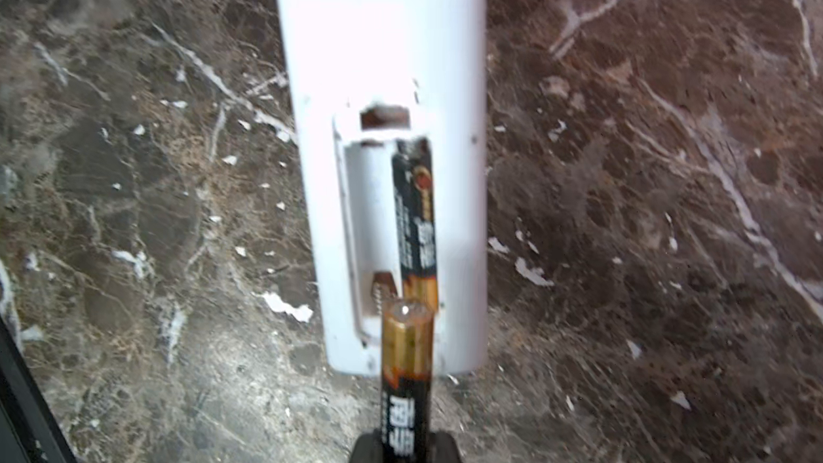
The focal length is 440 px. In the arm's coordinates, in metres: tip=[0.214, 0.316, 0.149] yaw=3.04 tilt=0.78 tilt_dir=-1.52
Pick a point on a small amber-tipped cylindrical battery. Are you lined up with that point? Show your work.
Small amber-tipped cylindrical battery: pixel (406, 313)
Where the gripper would land, going straight down: (394, 458)
Error right in the image ~ 0.004 m
Error up in the image ~ 0.027 m
Image right, in the arm's axes = (cos(yaw), sin(yaw)) = (cos(3.04), sin(3.04)) = (-0.995, 0.101)
Image up, in the arm's axes = (-sin(yaw), cos(yaw)) = (-0.101, -0.995)
Move = error right * image right + error up * image up = 0.004 * (-0.995, 0.101) + 0.027 * (-0.101, -0.995) = (-0.007, -0.026) m
Goal = tip + move = (0.214, 0.316) + (-0.007, -0.026) = (0.207, 0.290) m
Distance to move = sqrt((-0.007)**2 + (-0.026)**2) = 0.027 m
Lined up (within 0.02 m)? 0.027 >= 0.02, so no
